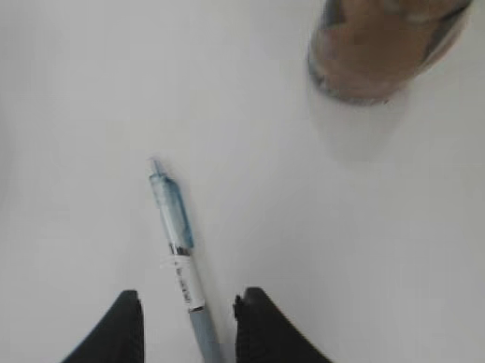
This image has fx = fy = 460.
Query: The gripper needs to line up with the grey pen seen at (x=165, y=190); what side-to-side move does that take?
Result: 0.4 in left.
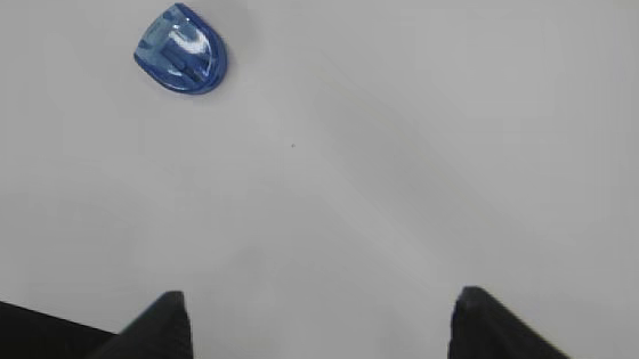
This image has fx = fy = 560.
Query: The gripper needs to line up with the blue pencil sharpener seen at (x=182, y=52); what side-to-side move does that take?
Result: 2.4 in left.
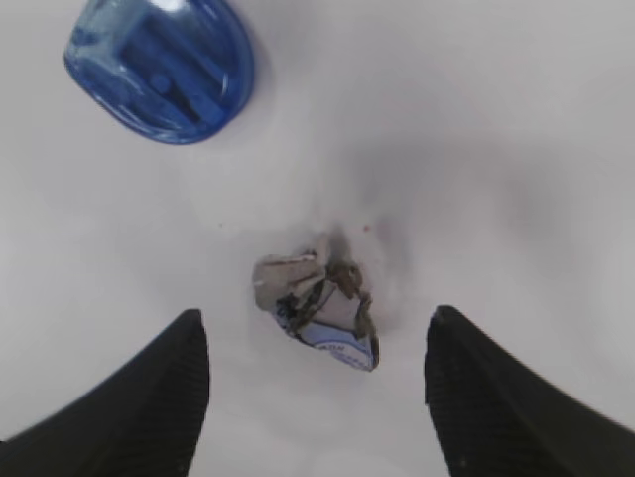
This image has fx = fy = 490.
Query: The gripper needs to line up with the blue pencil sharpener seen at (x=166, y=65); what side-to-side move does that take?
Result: 1.3 in left.
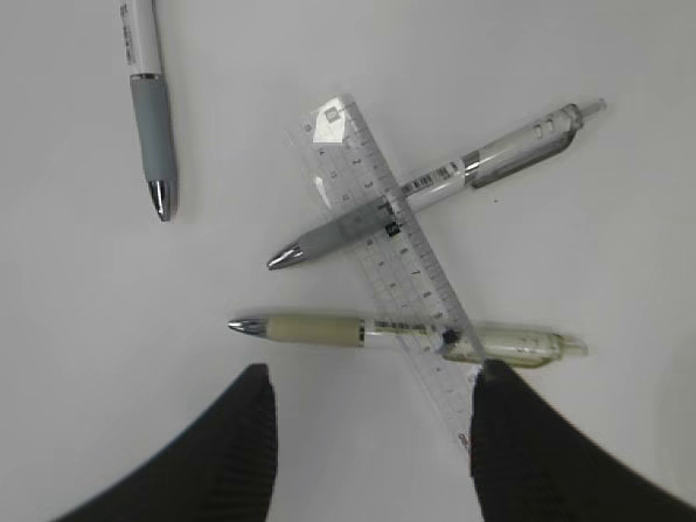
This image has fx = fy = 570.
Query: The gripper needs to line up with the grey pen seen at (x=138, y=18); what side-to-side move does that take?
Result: 3.3 in left.
